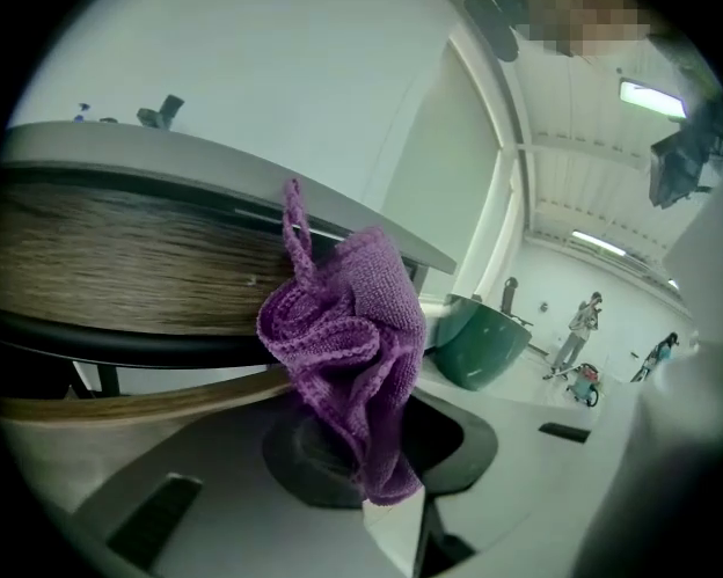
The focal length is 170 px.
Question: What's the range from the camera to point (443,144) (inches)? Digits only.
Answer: 33.5

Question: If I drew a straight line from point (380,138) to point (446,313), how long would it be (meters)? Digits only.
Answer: 1.252

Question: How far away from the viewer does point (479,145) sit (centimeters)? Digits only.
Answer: 114.0

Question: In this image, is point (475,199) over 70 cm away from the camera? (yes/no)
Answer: Yes

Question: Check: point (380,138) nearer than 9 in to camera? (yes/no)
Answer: No

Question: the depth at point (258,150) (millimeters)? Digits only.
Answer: 355

